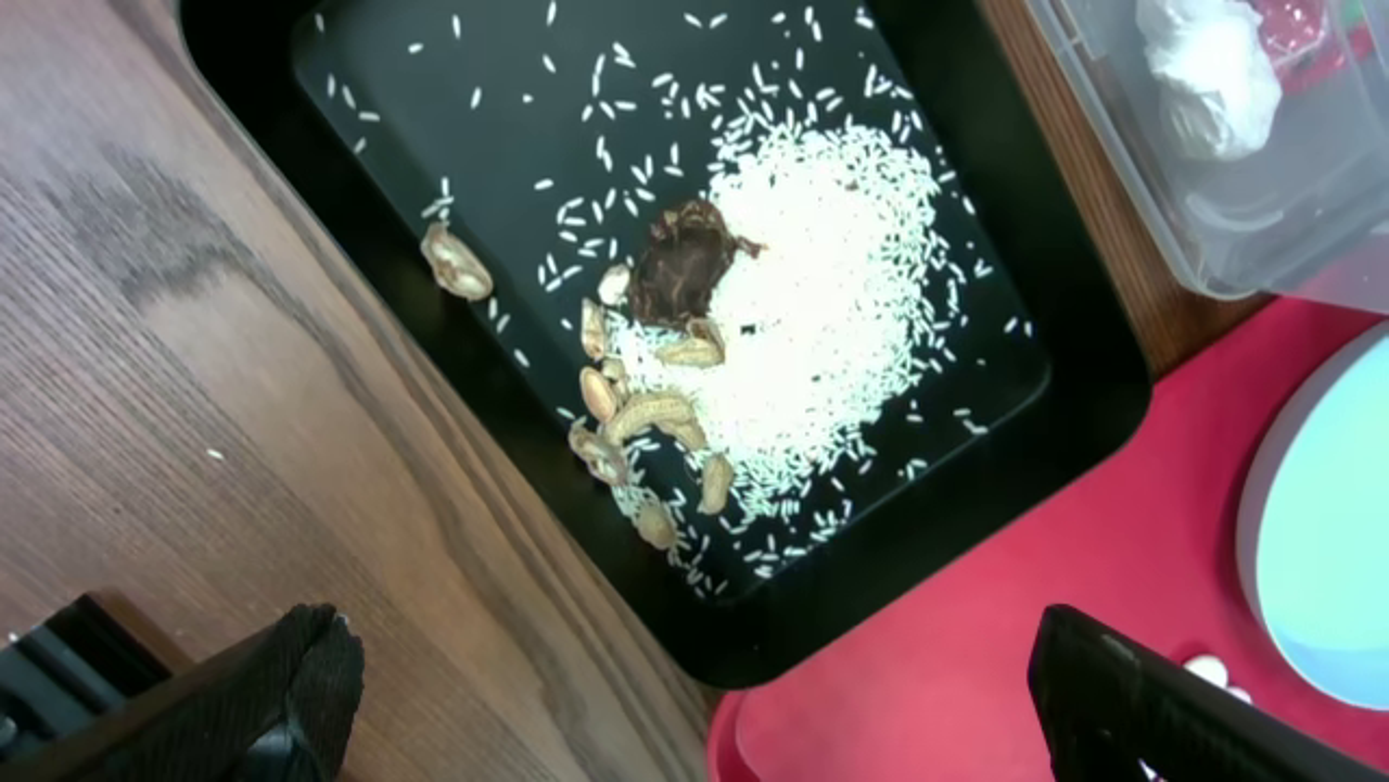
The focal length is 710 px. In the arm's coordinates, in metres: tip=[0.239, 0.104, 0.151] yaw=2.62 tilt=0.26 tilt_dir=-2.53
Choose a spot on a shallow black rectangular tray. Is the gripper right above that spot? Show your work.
Shallow black rectangular tray: at (326, 131)
Going straight down, the gripper lands at: (642, 393)
Gap right in the picture: about -0.099 m
Gap up in the picture: about 0.085 m
Picture right, in the arm's axes = (cos(yaw), sin(yaw)) = (cos(2.62), sin(2.62)) = (-0.867, 0.498)
Picture up, in the arm's axes = (-sin(yaw), cos(yaw)) = (-0.498, -0.867)
Move = gap right * picture right + gap up * picture up = -0.099 * (-0.867, 0.498) + 0.085 * (-0.498, -0.867) = (0.044, -0.123) m
New position = tip + move = (0.239, 0.104) + (0.044, -0.123) = (0.283, -0.019) m
Length of the move = sqrt(0.044^2 + (-0.123)^2) = 0.131 m
Lined up (within 0.02 m)? 0.131 >= 0.02, so no
